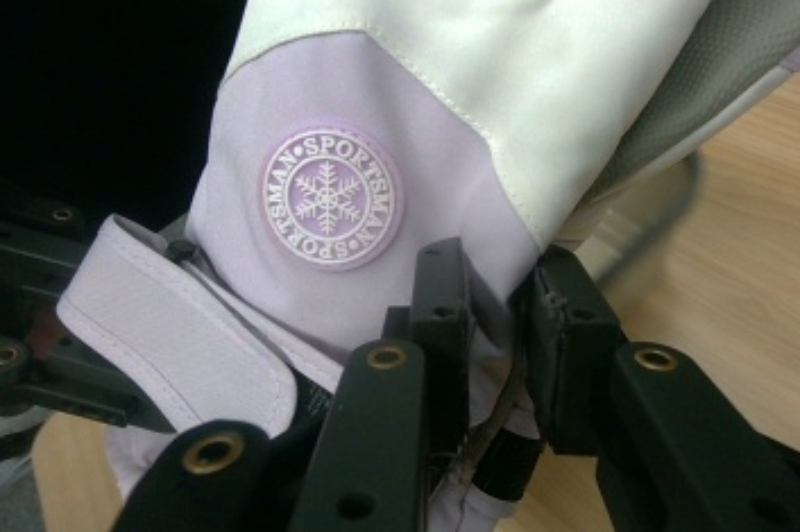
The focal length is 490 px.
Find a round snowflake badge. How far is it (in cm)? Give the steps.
Pixel: (329, 184)
Edge pixels: (332, 130), (332, 268)
Size in pixels = 268 - 130 = 138 px
Actual size: about 2.6 cm
Depth = focal length * actual size / size in pixels = 490 * 2.6 / 138 = 9.2 cm
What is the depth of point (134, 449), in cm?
13.7
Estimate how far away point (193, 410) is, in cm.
11.8
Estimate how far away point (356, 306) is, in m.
0.100
